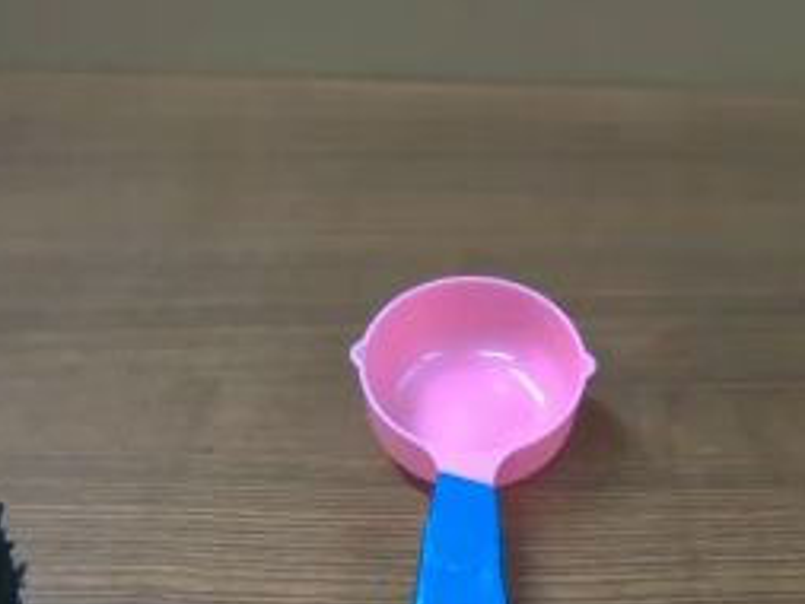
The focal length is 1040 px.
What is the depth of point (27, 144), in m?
0.523
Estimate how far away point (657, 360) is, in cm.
39.9
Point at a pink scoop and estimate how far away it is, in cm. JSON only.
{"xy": [472, 357], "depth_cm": 36.9}
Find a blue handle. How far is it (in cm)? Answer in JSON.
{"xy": [459, 602], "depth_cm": 27.3}
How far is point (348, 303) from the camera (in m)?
0.419
